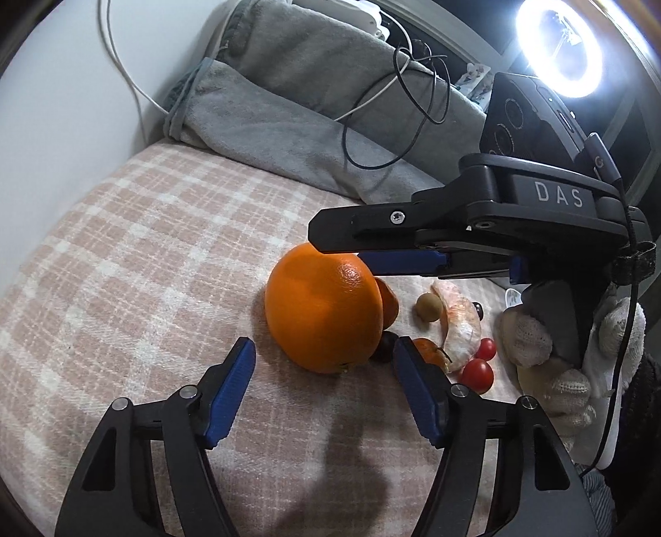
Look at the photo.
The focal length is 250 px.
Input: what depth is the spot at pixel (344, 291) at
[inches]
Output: Depth: 4.5 in.
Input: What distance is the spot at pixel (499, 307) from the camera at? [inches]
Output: That's 13.0 in.
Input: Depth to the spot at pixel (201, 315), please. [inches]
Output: 5.1 in.
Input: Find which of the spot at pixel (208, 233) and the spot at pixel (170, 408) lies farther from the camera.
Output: The farther one is the spot at pixel (208, 233).
